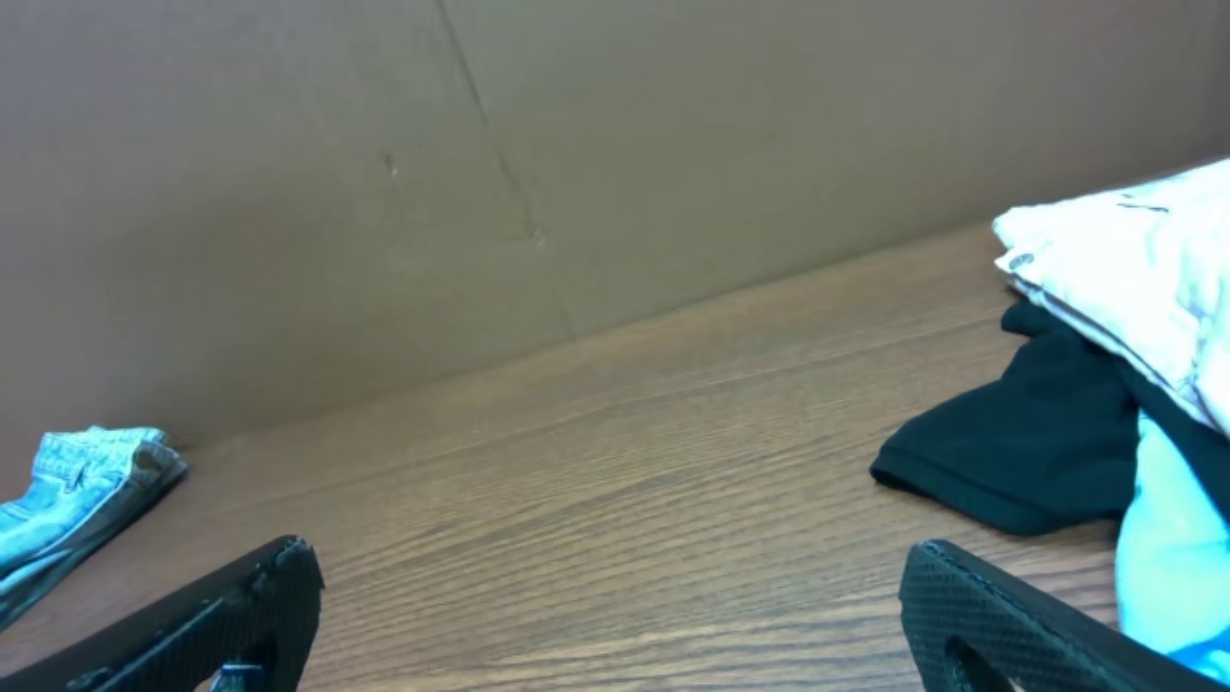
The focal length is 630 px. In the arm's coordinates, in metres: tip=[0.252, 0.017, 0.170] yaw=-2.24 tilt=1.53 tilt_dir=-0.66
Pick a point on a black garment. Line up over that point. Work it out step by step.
Black garment: at (1019, 452)
Spot straight below the gripper: below the image
Gap right in the image ≈ 0.154 m
Gap up in the image ≈ 0.182 m
Image right, in the arm's axes = (cos(yaw), sin(yaw)) = (cos(-2.24), sin(-2.24)) = (-0.620, -0.784)
Image up, in the arm's axes = (-sin(yaw), cos(yaw)) = (0.784, -0.620)
Move = gap right * image right + gap up * image up = 0.154 * (-0.620, -0.784) + 0.182 * (0.784, -0.620) = (0.047, -0.234) m
New position = tip + move = (0.252, 0.017) + (0.047, -0.234) = (0.299, -0.217) m
Distance to move = sqrt(0.047^2 + (-0.234)^2) = 0.239 m
Lined up to begin with (within 0.02 m)? 0.239 >= 0.02, so no
